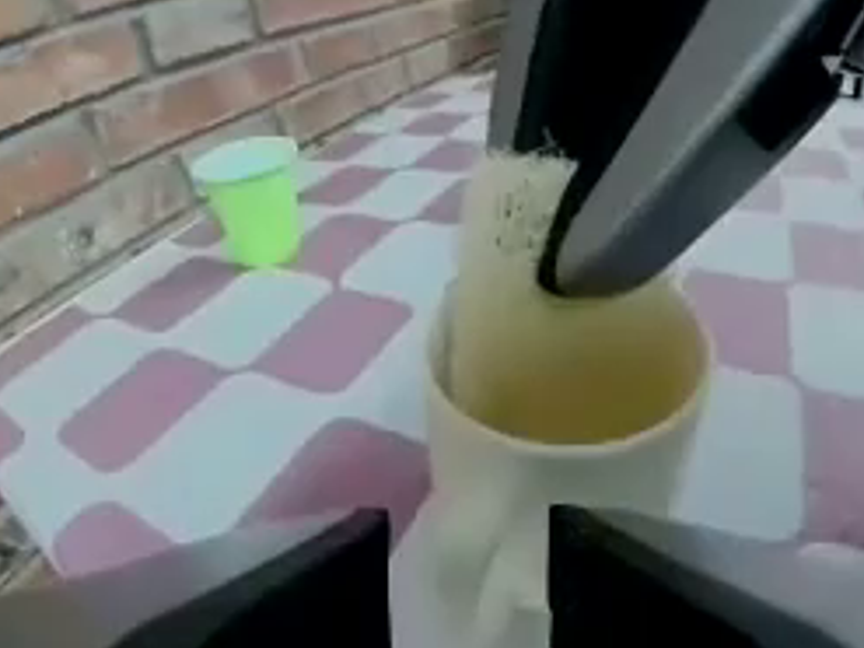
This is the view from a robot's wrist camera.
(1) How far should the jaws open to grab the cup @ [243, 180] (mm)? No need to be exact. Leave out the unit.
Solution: 59
